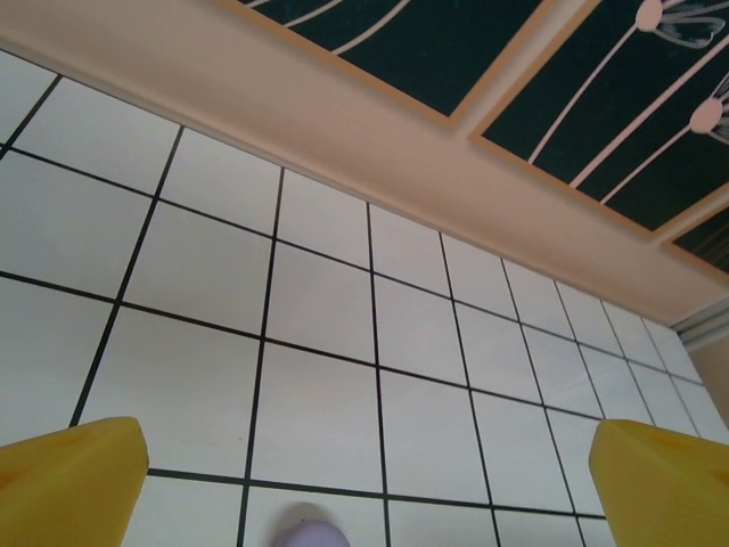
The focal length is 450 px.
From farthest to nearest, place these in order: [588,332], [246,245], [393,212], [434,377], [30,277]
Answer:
[588,332] > [393,212] > [434,377] > [246,245] > [30,277]

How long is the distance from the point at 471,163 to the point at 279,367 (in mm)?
318

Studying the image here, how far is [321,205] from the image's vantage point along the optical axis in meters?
0.455

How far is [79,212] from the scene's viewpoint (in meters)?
0.314

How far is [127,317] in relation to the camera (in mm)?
291

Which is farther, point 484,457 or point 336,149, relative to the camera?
point 336,149

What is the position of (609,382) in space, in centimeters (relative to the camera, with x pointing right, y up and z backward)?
(30.3, -13.0, -54.7)

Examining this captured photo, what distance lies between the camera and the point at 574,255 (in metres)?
0.634

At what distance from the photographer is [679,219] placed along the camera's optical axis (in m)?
0.585

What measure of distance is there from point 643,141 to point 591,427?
1.036ft

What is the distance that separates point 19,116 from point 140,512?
11.67 inches

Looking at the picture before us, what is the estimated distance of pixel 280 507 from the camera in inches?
10.77

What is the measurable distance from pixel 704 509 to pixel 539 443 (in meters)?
0.398

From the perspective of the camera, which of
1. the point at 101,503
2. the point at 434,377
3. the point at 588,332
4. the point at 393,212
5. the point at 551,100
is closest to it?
the point at 101,503

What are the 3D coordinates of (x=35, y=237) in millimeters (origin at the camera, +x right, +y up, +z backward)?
(-212, 25, -289)

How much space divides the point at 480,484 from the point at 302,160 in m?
0.358

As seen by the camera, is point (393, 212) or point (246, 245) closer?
point (246, 245)

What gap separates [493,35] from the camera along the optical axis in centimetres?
39.6

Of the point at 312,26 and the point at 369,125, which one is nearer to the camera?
the point at 312,26

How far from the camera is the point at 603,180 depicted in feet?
1.739

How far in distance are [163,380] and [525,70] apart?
406mm

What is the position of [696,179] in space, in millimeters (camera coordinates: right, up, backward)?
(400, 115, -533)

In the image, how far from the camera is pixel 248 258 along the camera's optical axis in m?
0.370
